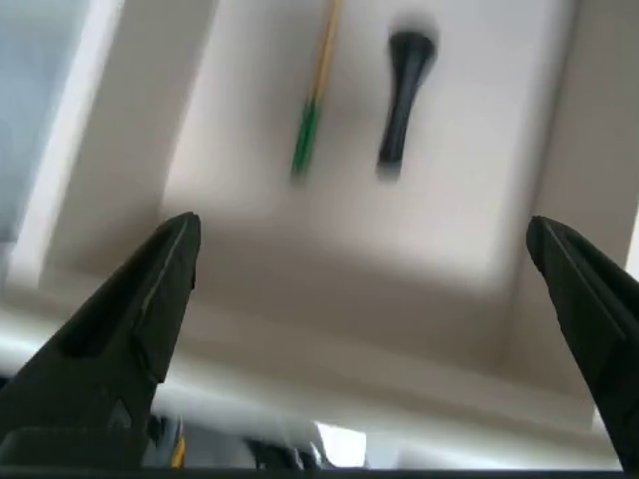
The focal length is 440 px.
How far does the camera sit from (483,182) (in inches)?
16.07

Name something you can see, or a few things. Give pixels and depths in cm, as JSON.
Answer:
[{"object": "chopsticks", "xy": [316, 93], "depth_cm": 40.2}]

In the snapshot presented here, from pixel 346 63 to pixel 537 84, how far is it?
0.181 meters

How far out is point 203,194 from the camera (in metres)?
0.399

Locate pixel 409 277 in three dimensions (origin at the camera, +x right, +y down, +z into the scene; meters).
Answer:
(0.084, 0.036, 0.402)

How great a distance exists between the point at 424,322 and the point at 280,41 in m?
0.293

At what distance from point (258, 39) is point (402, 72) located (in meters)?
0.137

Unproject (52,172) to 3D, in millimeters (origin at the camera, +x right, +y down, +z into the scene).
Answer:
(-150, -38, 248)

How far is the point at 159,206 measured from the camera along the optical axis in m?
0.394

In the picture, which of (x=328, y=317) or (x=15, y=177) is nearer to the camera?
(x=328, y=317)

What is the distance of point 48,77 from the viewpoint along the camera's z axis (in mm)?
809

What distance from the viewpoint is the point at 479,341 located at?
394 millimetres

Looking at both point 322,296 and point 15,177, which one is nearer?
point 322,296

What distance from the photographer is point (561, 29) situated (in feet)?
1.287

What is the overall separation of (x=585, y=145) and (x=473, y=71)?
13.4 cm

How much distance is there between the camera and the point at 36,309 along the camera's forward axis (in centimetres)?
24.2

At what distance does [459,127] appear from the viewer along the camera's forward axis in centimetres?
40.7

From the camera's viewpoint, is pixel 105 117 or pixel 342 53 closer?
pixel 105 117
